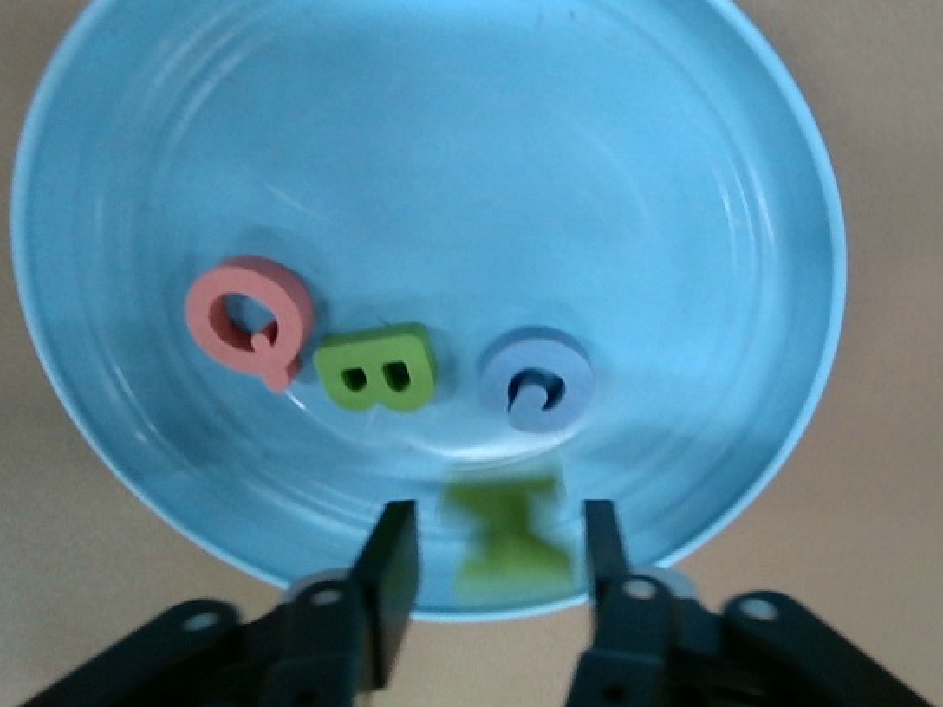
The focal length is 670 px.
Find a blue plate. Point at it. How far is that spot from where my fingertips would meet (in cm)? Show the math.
Where the fingertips would meet: at (498, 538), depth ~ 16.4 cm
Blue plate: at (453, 96), depth ~ 16.0 cm
Forward = object depth - fingertip depth = 16.0 - 16.4 = -0.4 cm
Right of the fingertips ~ -1.1 cm
Down from the fingertips ~ -10.7 cm
Distance = sqrt(forward**2 + right**2 + down**2) = sqrt((-0.4)**2 + (-1.1)**2 + (-10.7)**2) = 10.8 cm
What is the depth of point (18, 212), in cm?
14.9
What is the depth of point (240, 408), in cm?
19.3
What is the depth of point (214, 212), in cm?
17.0
